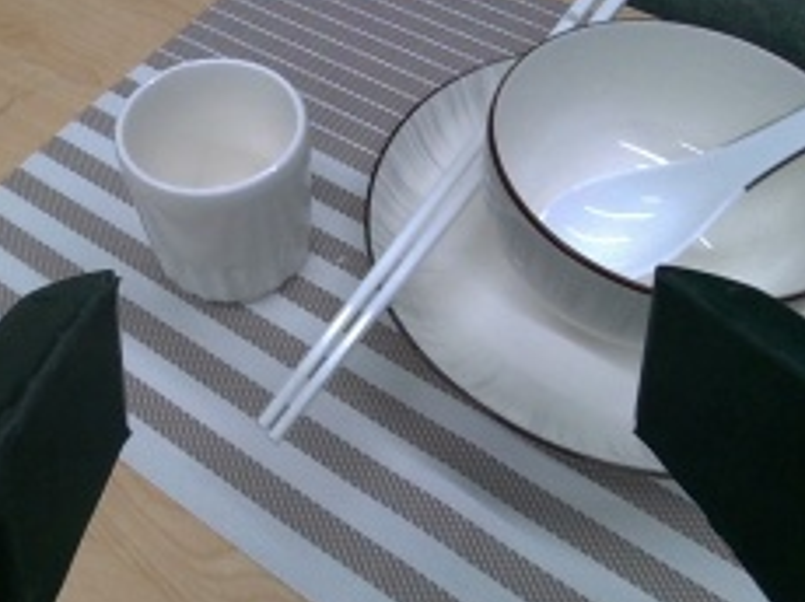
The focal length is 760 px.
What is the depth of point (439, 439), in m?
0.255
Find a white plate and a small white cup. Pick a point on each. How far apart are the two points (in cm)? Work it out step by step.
White plate: pixel (551, 376), depth ≈ 25.8 cm
Small white cup: pixel (211, 124), depth ≈ 28.1 cm
Difference in the image plane ≈ 14.9 cm
Depth difference = 28.1 - 25.8 = 2.3 cm
Straight-line distance = √(difference in the image plane² + depth difference²) = √(14.9² + 2.3²) = 15.1 cm
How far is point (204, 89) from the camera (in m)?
0.270
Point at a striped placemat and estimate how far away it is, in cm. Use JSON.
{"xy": [512, 561], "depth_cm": 23.3}
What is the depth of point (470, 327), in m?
0.270
